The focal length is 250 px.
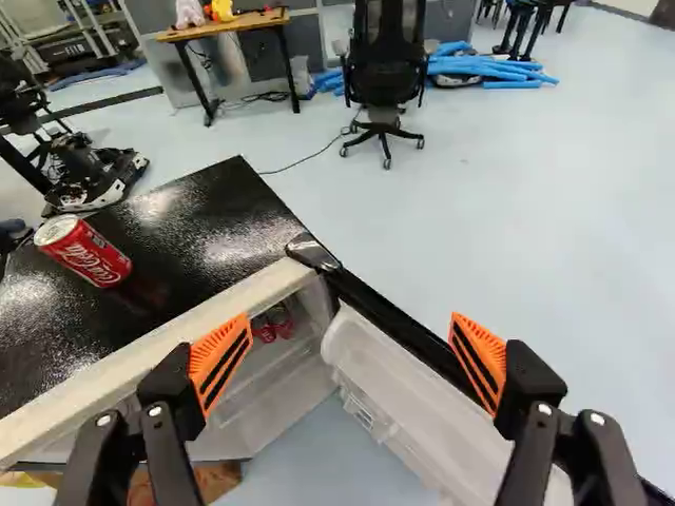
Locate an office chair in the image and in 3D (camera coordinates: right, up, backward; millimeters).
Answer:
[383,65], at (223, 1242, -1557)

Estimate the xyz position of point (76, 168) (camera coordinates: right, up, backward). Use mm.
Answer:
(-1882, 667, -1680)

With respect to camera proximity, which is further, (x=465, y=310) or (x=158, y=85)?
(x=158, y=85)

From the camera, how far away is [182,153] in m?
2.157

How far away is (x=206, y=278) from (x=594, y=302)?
158.1 cm

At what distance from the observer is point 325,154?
6.671 ft

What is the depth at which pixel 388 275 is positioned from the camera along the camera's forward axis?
1.310m

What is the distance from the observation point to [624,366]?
0.982 meters

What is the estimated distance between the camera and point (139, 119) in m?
2.639

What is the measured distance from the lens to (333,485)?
829 mm

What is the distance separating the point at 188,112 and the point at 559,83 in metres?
4.007

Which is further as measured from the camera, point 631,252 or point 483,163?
point 483,163

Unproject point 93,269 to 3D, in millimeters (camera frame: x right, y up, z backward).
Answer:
(-353, -7, -340)

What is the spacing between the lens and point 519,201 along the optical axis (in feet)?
5.188

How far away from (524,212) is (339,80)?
2.343 meters

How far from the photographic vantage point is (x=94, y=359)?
308 mm

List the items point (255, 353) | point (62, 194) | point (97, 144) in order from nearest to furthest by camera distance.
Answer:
point (255, 353) → point (62, 194) → point (97, 144)

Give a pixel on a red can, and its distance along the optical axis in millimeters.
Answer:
(84, 250), 323 millimeters

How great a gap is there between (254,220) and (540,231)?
1.609 metres
